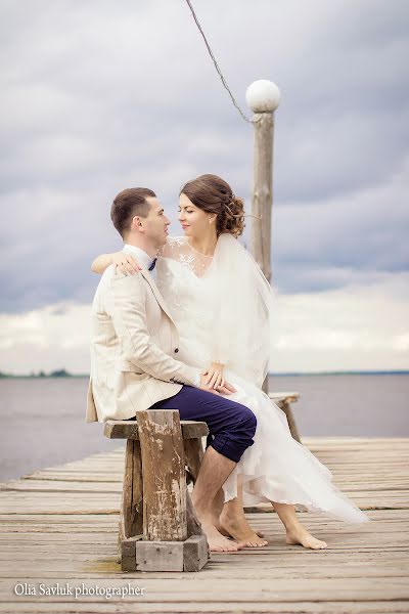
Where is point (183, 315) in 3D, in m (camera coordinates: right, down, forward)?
(-0.10, 0.04, 4.41)

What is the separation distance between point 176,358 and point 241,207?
824mm

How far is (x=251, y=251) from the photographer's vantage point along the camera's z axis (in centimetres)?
773

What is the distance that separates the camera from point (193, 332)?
14.4 feet

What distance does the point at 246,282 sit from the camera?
15.0 feet

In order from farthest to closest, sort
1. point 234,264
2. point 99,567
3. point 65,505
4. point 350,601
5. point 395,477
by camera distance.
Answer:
1. point 395,477
2. point 65,505
3. point 234,264
4. point 99,567
5. point 350,601

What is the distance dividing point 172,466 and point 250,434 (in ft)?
1.53

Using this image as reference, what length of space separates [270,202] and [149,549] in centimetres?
445

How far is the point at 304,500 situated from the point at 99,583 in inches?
43.6

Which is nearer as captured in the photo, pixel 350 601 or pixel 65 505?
pixel 350 601

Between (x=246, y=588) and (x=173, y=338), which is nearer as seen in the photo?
(x=246, y=588)

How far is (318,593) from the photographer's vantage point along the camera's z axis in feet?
10.5

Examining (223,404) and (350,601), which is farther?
(223,404)

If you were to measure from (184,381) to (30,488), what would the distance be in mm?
2737

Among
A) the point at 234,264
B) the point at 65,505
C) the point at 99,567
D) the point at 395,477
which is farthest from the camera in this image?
the point at 395,477

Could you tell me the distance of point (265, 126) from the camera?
753cm

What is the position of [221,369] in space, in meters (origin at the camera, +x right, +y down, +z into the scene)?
(0.08, 0.29, 4.29)

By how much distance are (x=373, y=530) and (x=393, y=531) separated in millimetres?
99

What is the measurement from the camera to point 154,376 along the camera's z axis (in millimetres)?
3982

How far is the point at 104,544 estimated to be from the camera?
4.34 m

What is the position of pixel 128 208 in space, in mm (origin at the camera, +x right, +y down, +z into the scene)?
(-336, -435, 4164)

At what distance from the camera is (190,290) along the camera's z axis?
4.42 m

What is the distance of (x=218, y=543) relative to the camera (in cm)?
417
